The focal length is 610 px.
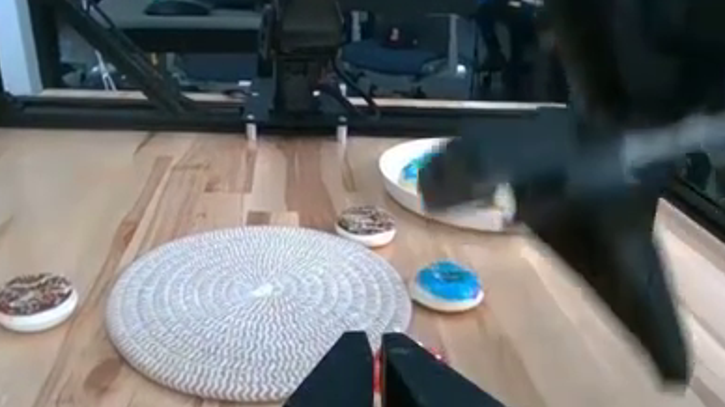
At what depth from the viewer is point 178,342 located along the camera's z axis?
0.340 m

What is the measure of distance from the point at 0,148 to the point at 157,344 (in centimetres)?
42.1

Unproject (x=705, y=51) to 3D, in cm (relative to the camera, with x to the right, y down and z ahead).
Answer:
(10.7, -4.7, 20.0)

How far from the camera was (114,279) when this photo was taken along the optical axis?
0.409 m

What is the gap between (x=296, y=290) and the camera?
39.9 centimetres

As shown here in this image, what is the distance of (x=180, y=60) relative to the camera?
3.757 ft

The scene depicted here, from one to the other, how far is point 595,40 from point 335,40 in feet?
1.602

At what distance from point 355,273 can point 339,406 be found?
0.353m

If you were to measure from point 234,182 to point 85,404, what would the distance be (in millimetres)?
312

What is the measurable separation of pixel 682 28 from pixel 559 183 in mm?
69

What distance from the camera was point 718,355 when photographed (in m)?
0.384

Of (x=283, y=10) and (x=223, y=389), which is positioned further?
(x=283, y=10)

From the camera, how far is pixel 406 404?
0.263ft

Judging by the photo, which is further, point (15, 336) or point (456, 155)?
point (15, 336)

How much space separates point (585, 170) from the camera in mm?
188

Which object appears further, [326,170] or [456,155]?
[326,170]

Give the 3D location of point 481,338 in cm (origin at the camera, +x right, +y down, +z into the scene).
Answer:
(7.4, 8.5, 38.0)

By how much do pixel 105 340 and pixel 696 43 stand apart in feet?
1.065

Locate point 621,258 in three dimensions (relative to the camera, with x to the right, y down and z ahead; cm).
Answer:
(8.2, 1.8, 19.8)

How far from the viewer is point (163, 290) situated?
386mm

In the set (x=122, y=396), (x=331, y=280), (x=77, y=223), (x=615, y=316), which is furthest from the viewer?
(x=77, y=223)

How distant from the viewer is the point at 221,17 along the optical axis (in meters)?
1.133

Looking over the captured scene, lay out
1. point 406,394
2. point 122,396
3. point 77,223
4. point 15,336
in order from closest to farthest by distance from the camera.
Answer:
point 406,394 → point 122,396 → point 15,336 → point 77,223
